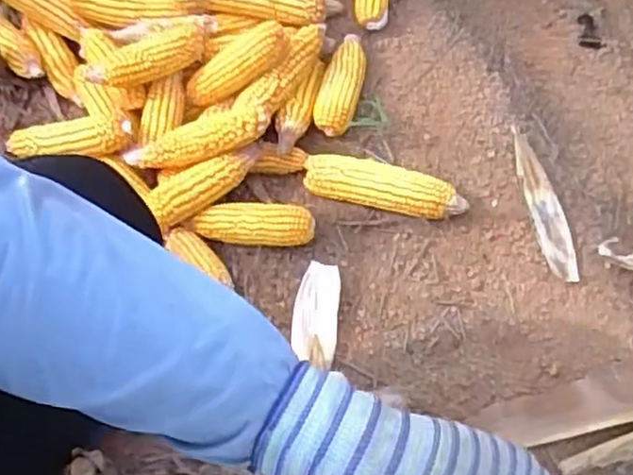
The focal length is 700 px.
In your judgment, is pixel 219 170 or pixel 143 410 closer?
pixel 143 410

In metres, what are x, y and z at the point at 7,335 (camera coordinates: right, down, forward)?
(-0.135, 0.043, 0.295)

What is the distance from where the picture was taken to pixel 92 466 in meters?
0.66

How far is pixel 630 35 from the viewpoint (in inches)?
41.56

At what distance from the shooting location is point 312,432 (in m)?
0.29

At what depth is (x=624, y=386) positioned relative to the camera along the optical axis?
0.76m

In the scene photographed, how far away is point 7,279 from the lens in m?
0.30

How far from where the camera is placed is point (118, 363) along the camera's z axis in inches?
11.65

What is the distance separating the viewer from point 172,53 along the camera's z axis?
2.654 feet

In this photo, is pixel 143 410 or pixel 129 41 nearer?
pixel 143 410

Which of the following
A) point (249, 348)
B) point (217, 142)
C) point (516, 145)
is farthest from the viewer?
point (516, 145)

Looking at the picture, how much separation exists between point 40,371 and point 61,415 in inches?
18.35

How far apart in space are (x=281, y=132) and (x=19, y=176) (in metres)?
0.58

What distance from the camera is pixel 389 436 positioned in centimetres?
29.0

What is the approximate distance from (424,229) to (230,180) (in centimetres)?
24.7

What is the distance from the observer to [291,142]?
0.89 meters

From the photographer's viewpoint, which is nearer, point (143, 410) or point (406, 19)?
point (143, 410)

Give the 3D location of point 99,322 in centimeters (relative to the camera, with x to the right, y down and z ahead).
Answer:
(-9.4, 3.7, 29.7)

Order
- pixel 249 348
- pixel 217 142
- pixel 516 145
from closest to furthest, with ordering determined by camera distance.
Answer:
pixel 249 348 → pixel 217 142 → pixel 516 145

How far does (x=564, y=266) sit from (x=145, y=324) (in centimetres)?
64.9

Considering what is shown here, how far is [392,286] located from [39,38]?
55.4cm

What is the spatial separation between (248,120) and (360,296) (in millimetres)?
247

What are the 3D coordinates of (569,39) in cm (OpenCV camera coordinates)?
(36.1, -28.5, 102.8)
